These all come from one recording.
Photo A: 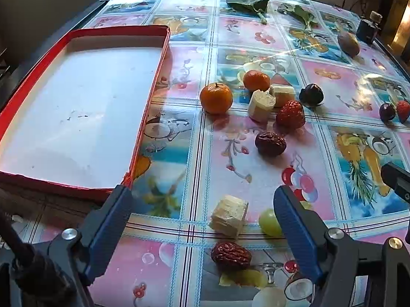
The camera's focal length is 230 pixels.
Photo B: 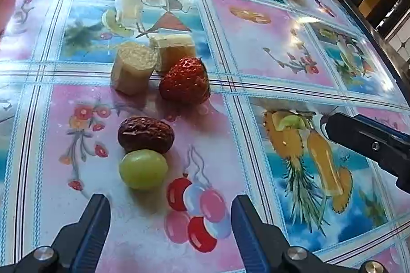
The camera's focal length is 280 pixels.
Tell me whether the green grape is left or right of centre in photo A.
Right.
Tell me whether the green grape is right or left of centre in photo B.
Left.
